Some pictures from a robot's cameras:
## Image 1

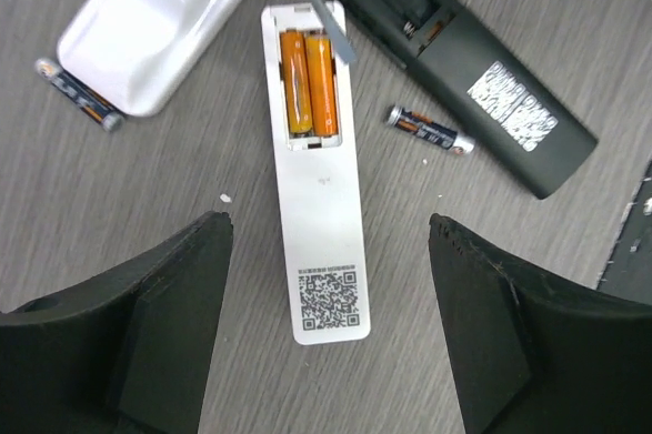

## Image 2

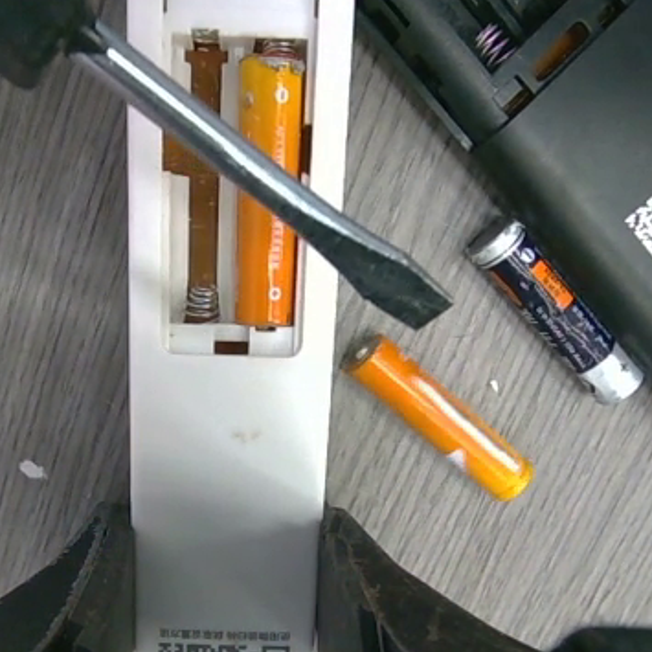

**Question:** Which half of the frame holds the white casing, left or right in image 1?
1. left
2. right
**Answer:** 1.

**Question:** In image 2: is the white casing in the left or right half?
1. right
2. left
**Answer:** 2.

